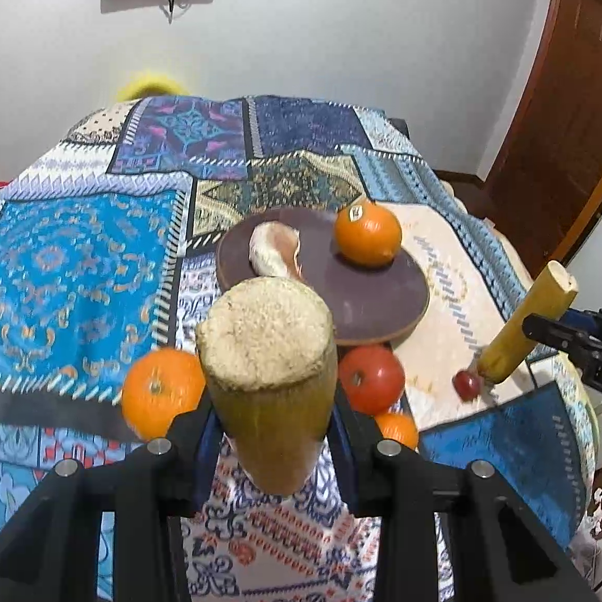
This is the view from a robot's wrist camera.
- How wide is the plated orange from the gripper's point of view?
- 7 cm
